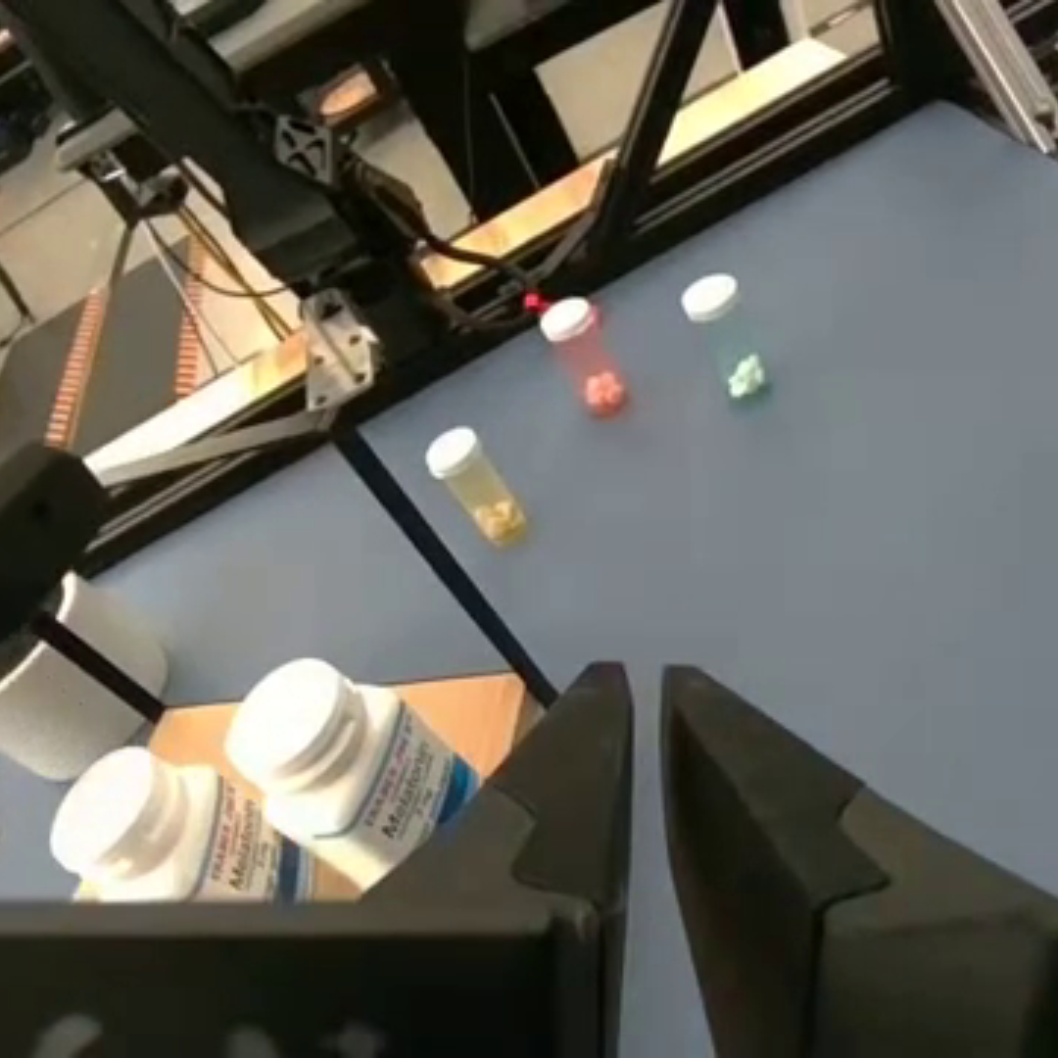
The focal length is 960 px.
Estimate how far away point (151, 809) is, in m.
0.288
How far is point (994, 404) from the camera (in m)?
0.414
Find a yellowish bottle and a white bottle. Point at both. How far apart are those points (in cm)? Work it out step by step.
Yellowish bottle: pixel (462, 468), depth ≈ 45.4 cm
White bottle: pixel (362, 780), depth ≈ 28.3 cm
Difference in the image plane ≈ 10.6 cm
Depth difference = 45.4 - 28.3 = 17.1 cm
Straight-line distance = sqrt(difference in the image plane^2 + depth difference^2) = sqrt(10.6^2 + 17.1^2) = 20.1 cm
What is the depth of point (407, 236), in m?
0.588
